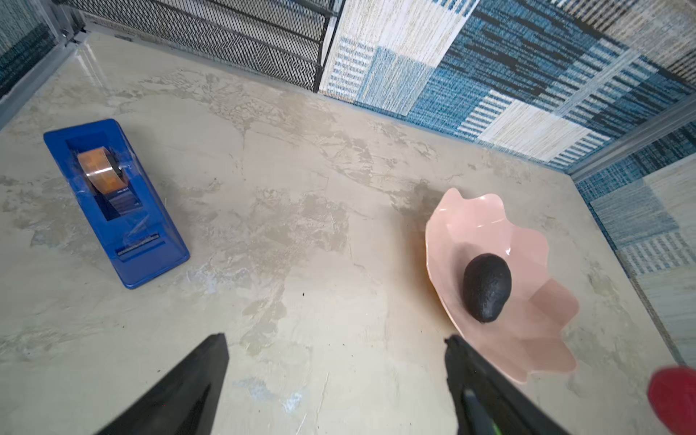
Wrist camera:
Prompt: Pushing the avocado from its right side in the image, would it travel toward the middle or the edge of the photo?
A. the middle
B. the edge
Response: A.

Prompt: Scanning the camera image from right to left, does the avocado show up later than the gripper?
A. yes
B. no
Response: B.

